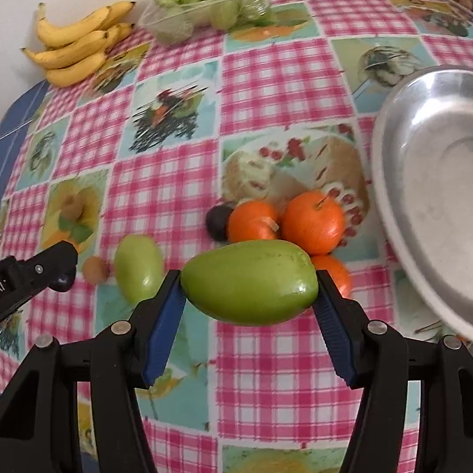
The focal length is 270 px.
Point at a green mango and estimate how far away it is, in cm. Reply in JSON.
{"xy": [260, 282], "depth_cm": 9.7}
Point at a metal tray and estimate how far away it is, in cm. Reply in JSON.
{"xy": [459, 148], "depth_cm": 17.1}
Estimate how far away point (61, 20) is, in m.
0.341
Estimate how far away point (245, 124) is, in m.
0.233
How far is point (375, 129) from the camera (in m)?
0.164
